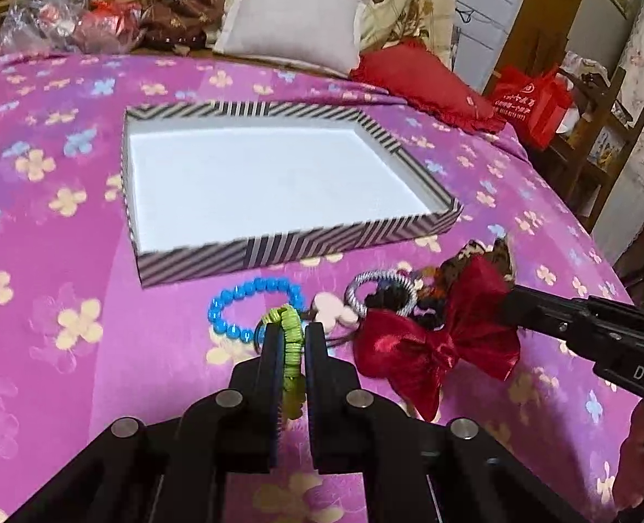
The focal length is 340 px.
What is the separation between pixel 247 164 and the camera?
0.344 m

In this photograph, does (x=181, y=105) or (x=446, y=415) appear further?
(x=181, y=105)

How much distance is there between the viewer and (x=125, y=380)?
168 mm

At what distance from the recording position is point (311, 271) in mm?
273

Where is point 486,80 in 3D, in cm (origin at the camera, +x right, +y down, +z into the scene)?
(72.2, -76.0, 116.9)

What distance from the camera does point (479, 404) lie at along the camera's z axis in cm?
23.0

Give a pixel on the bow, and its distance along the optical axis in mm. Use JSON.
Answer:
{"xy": [438, 345], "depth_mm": 194}

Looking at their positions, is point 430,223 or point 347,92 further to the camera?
point 347,92

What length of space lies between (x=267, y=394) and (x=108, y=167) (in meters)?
0.310

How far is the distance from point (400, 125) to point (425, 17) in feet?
1.970

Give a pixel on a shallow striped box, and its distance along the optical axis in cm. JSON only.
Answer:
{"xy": [273, 252], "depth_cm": 24.8}

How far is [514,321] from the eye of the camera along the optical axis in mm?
159

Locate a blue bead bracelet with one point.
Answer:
(252, 306)

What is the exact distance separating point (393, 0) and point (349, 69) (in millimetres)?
328

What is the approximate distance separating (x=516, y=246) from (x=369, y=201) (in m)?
0.230

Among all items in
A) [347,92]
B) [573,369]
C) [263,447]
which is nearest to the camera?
[263,447]

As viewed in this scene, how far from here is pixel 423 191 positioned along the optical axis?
0.394 m

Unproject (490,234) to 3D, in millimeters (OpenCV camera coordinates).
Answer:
(227, -34, 413)

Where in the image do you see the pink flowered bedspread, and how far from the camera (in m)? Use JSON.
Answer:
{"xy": [21, 290], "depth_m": 0.172}

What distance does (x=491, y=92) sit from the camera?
1199 millimetres

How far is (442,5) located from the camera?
2.604 feet
